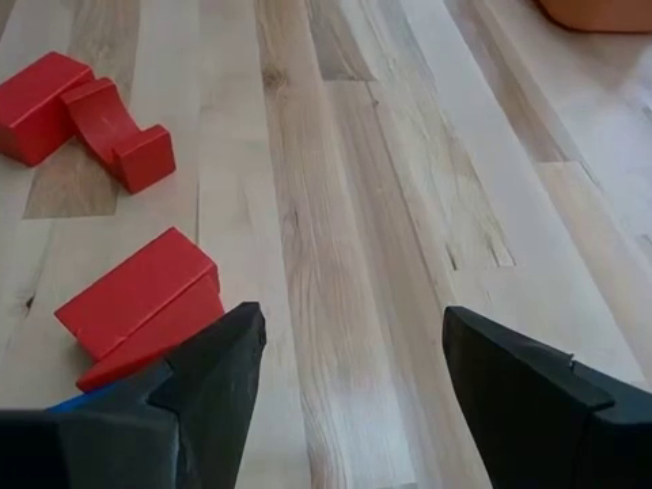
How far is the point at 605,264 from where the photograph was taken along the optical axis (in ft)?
0.86

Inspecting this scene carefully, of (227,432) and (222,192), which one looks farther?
(222,192)

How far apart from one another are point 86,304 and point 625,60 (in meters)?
0.46

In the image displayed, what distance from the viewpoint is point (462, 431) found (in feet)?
0.65

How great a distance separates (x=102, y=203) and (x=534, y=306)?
239 mm

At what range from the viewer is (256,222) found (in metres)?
0.24

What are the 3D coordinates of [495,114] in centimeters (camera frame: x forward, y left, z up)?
(32.5, -12.3, 9.4)

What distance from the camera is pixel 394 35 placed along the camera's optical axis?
36.6cm

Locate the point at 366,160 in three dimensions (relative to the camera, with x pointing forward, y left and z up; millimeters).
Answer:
(282, -25, 53)

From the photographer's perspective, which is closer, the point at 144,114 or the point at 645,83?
the point at 144,114

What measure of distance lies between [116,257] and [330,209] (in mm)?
117

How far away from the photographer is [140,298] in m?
0.18

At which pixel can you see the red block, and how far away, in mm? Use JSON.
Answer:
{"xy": [140, 306], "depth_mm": 177}

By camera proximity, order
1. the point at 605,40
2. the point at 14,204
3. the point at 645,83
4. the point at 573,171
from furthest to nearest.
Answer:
the point at 605,40
the point at 645,83
the point at 573,171
the point at 14,204

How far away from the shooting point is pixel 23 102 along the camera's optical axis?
0.23 m

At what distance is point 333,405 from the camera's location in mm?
195

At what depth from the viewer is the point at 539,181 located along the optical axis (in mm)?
293

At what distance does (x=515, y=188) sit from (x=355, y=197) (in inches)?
4.22
